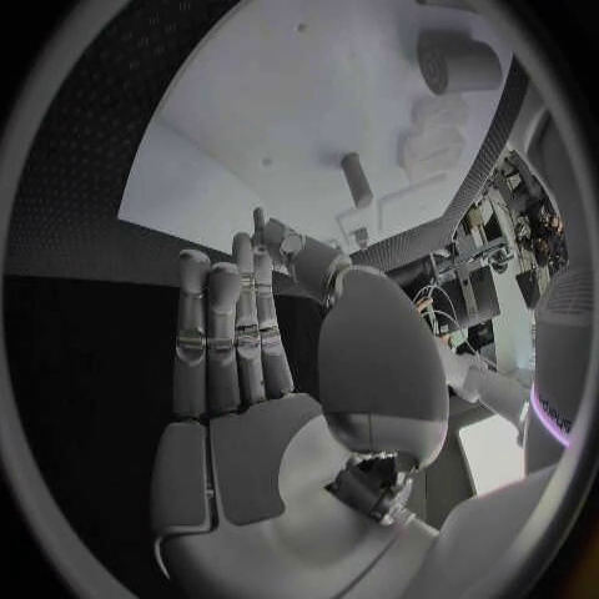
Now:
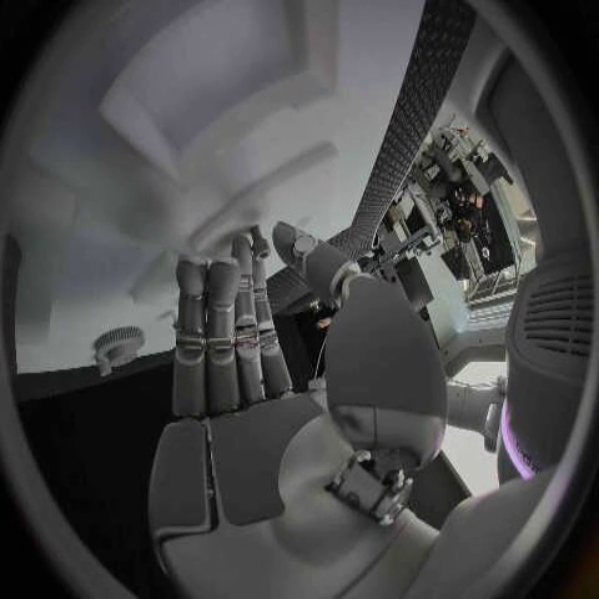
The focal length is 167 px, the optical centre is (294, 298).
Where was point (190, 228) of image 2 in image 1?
[385, 194]
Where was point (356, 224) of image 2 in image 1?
[444, 216]
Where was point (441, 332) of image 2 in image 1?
[502, 361]
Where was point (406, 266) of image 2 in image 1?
[478, 273]
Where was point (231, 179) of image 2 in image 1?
[410, 180]
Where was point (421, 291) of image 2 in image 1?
[489, 302]
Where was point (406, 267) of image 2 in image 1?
[478, 274]
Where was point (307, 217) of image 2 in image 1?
[424, 205]
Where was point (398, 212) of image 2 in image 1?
[477, 217]
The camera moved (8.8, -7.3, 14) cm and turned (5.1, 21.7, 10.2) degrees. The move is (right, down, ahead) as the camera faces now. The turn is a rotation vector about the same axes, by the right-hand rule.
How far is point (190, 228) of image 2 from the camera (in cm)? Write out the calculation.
Match in image 1: (385, 194)
Lens distortion: too large to triangulate
Depth by eye ≈ 8.9 cm
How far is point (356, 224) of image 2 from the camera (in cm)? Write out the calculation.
Match in image 1: (444, 216)
Lens distortion: too large to triangulate
Depth by eye ≈ 26.1 cm
